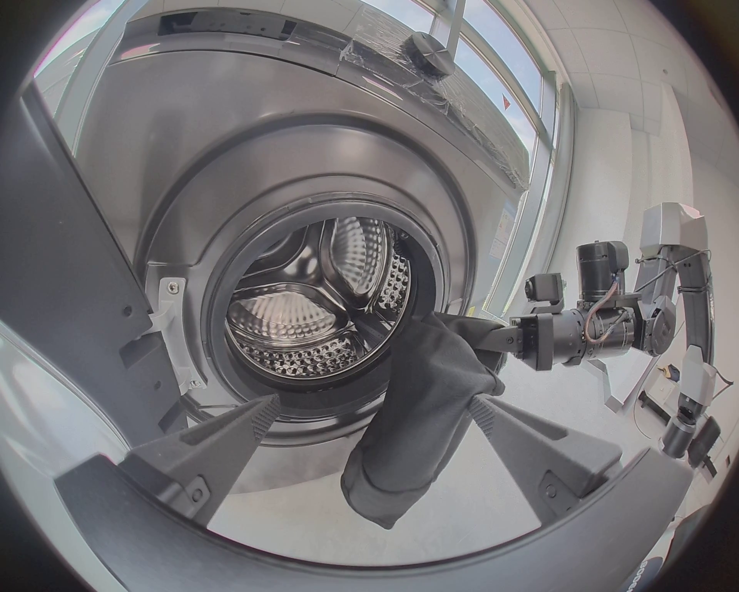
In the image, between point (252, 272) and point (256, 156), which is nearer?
point (256, 156)

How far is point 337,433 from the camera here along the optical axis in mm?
323

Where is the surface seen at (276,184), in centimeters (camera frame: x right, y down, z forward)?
(-7.5, -9.1, 14.1)

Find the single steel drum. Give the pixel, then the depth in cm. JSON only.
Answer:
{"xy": [307, 315], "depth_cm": 54.5}

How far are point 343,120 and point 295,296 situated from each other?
17.10 inches

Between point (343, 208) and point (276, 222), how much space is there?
0.061 metres

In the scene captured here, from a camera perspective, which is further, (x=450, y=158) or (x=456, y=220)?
(x=456, y=220)

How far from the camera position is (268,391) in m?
0.258

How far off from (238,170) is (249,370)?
0.254 meters

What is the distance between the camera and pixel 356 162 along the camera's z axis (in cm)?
16.3

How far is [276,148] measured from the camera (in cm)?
12.6

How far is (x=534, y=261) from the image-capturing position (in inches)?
65.47

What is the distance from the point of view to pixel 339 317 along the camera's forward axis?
610 millimetres

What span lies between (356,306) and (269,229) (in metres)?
0.482

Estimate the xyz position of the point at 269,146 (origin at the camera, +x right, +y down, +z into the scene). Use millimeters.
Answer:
(-77, -115, 122)

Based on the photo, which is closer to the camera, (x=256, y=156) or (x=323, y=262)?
(x=256, y=156)

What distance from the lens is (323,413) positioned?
0.946ft

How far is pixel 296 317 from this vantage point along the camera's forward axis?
0.529 m
